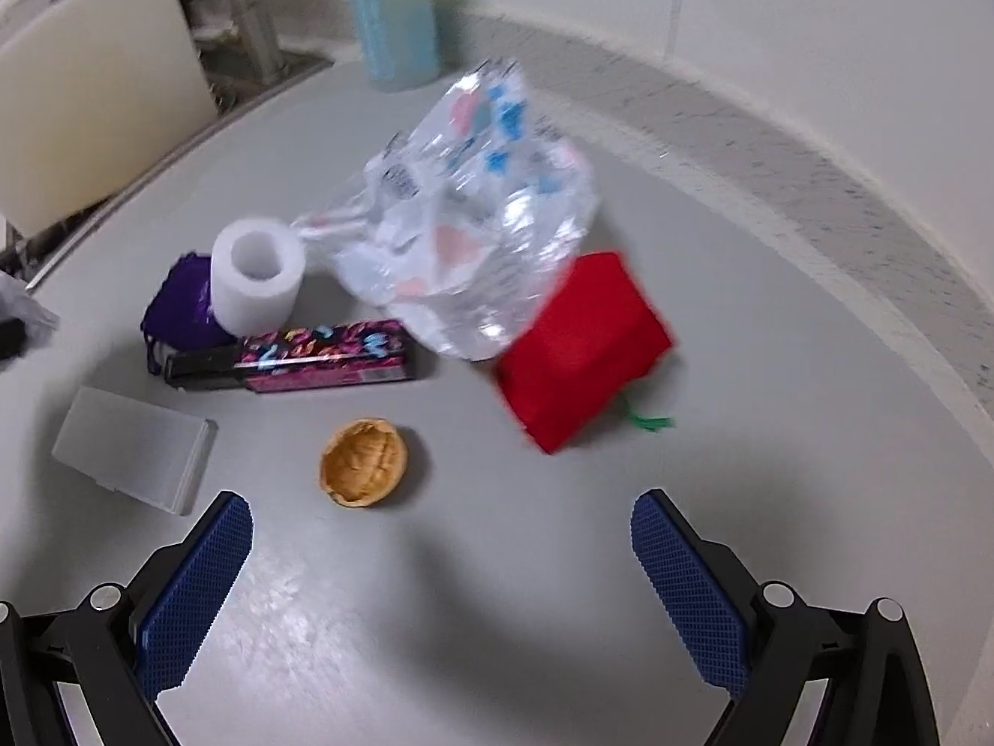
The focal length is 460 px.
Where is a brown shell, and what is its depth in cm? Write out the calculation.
Location: (364, 458)
Edge pixels: (329, 496), (396, 429)
Span in pixels = √((396 - 329)² + (496 - 429)²) = 95 px
Actual span ≈ 3.8 cm
Depth = focal length · actual span / span in pixels = 460 · 3.8 / 95 = 18.4 cm
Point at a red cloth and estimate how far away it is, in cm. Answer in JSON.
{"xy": [598, 337], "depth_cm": 15.5}
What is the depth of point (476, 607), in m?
0.158
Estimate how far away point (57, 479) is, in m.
0.197
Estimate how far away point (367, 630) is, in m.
0.157
